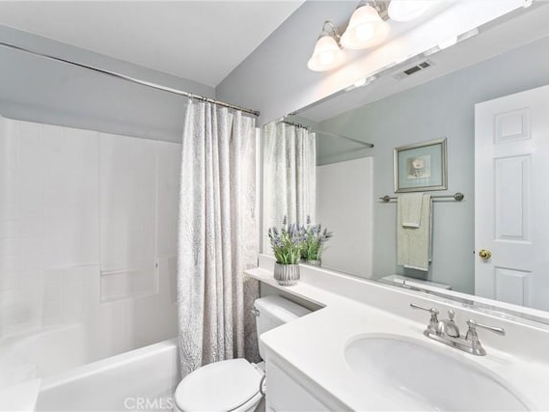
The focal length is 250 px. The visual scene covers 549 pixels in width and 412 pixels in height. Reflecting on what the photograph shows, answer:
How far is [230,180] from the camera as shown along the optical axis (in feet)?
5.33

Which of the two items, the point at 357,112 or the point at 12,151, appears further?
the point at 12,151

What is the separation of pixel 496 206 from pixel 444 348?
1.45 feet

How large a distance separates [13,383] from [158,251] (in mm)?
1031

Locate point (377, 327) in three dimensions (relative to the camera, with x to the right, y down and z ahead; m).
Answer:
(0.35, 0.41, 0.86)

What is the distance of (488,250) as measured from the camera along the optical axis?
30.9 inches

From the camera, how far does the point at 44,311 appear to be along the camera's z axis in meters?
1.62

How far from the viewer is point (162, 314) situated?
80.2 inches

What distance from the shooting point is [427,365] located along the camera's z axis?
0.75m

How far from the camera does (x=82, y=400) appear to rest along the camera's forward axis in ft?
3.82

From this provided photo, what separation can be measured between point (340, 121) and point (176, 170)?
1.48 m

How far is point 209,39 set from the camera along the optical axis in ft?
5.51

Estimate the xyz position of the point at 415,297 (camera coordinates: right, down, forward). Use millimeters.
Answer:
(497, 325, 901)

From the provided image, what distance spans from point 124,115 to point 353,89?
1.76 meters

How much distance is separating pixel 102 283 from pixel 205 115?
1444mm

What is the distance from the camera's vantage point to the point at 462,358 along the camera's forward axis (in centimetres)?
69

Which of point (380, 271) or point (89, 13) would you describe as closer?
point (380, 271)

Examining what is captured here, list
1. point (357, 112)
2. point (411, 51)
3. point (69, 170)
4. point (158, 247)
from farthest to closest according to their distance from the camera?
1. point (158, 247)
2. point (69, 170)
3. point (357, 112)
4. point (411, 51)

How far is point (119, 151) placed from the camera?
1898mm

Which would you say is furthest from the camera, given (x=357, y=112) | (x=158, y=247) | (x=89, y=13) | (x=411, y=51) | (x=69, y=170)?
(x=158, y=247)

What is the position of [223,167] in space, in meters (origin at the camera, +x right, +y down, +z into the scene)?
(-0.32, -0.24, 1.56)

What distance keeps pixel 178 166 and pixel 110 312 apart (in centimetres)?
123

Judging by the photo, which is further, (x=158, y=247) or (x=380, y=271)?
(x=158, y=247)
